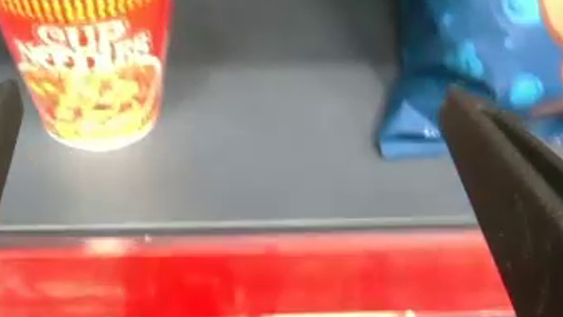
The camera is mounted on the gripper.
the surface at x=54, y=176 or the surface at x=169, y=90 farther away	the surface at x=169, y=90
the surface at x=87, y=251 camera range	23.8 centimetres
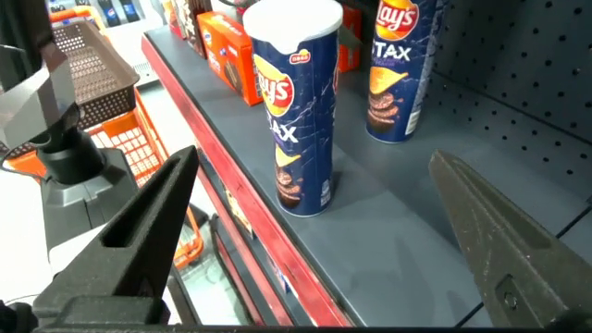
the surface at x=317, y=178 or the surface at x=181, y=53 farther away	the surface at x=181, y=53
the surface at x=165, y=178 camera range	9.7 centimetres
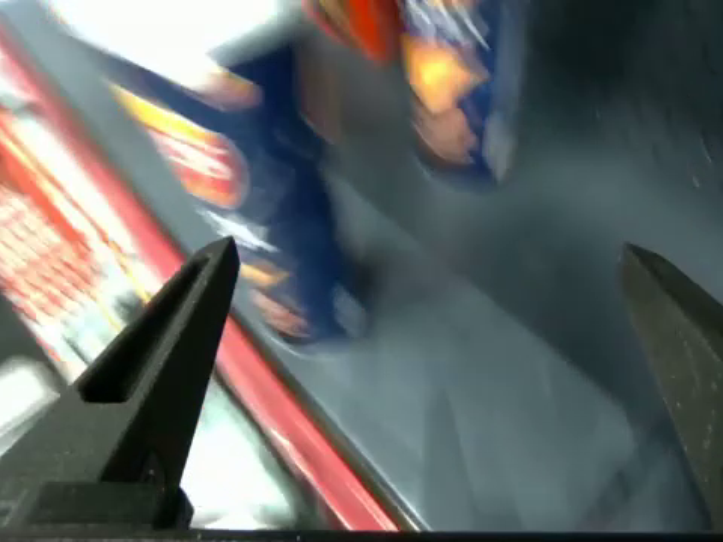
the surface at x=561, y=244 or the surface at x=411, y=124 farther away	the surface at x=411, y=124
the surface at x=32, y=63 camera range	55.3 centimetres
